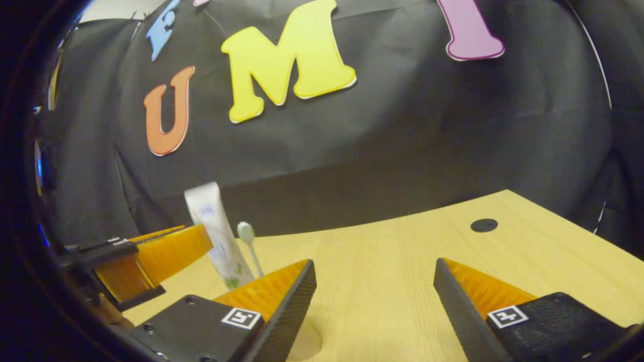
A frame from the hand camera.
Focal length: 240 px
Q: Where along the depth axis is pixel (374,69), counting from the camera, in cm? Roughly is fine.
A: The depth is 44 cm.
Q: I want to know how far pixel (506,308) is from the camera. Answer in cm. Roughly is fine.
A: Looks like 6 cm.
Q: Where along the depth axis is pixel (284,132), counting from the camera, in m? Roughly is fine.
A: The depth is 0.54 m.
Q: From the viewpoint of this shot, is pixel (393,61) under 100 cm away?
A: yes
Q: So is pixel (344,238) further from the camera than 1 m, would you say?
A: no
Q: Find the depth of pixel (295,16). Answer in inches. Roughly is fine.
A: Roughly 18 in from the viewpoint.
